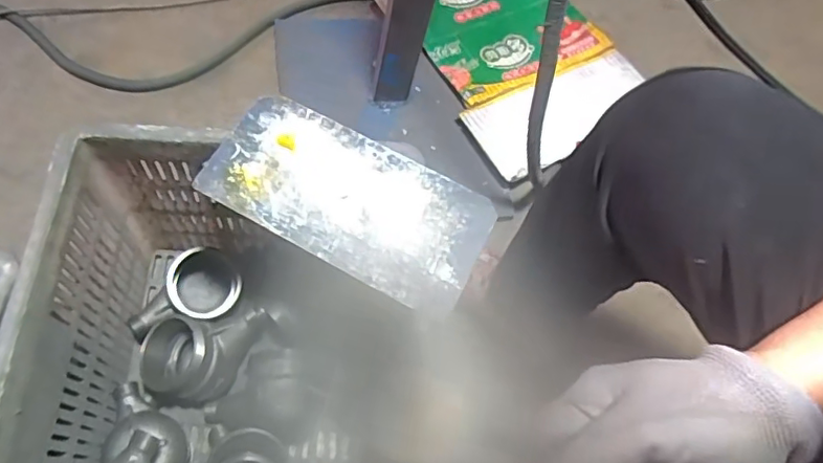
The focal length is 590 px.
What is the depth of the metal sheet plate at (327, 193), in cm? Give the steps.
Edge pixels: (224, 139), (473, 269)
Actual size: about 24.1 cm
Size in pixels = sqrt((473 - 224)^2 + (269 - 139)^2) = 281 px
Distance = focal length * actual size / size in pixels = 590 * 24.1 / 281 = 50.6 cm
